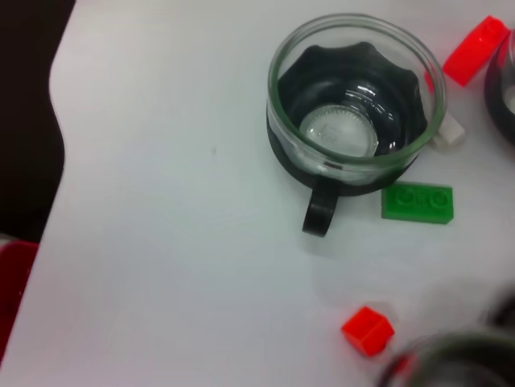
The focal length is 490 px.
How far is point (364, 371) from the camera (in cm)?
21.8
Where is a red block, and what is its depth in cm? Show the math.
Position in the image: (368, 329)
Edge pixels: (353, 347), (384, 316)
Size in pixels = √((384 - 353)² + (347 - 316)²) = 44 px
Actual size ≈ 1.9 cm
Depth = focal length · actual size / size in pixels = 490 · 1.9 / 44 = 21.2 cm
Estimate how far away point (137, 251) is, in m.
0.236
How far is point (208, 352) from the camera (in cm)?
22.0
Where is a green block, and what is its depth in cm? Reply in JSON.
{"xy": [418, 202], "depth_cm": 24.0}
